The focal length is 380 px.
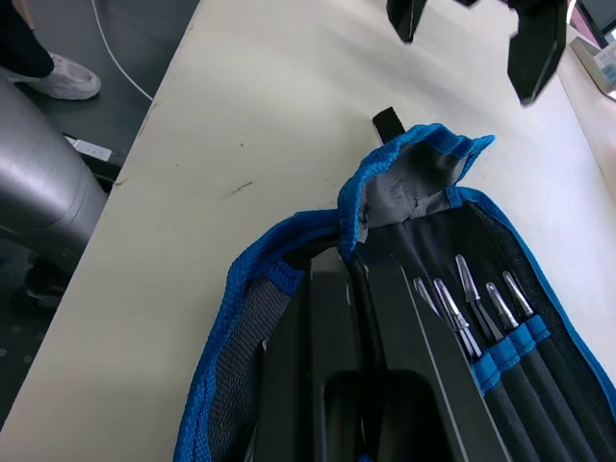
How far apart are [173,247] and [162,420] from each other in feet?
0.164

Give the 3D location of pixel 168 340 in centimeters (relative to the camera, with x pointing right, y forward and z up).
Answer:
(-3.9, 10.4, -3.2)

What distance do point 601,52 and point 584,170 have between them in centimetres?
32.5

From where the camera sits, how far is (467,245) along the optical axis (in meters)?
0.171

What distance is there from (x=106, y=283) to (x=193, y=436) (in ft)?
0.163

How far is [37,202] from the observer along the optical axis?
0.306 metres

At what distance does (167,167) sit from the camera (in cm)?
13.5

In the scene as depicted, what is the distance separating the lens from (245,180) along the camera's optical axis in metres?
0.146

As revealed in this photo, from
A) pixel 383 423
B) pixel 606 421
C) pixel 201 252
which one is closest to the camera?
pixel 383 423

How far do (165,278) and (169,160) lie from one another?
0.155ft

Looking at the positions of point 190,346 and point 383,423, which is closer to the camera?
point 383,423

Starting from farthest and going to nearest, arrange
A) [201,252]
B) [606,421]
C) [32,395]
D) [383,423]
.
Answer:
1. [606,421]
2. [201,252]
3. [32,395]
4. [383,423]

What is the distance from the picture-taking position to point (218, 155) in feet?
0.483

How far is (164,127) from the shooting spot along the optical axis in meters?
0.144

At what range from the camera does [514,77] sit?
0.677ft

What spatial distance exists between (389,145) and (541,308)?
4.56 inches

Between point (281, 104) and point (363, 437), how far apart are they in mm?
150

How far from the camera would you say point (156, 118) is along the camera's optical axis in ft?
0.476

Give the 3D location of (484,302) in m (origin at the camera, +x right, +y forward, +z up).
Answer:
(0.076, 0.161, -0.033)

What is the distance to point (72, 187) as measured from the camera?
1.085 ft

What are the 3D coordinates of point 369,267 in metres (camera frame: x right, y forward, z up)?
(0.013, 0.079, -0.008)

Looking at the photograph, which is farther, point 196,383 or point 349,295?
point 196,383

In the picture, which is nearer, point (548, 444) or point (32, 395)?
point (32, 395)
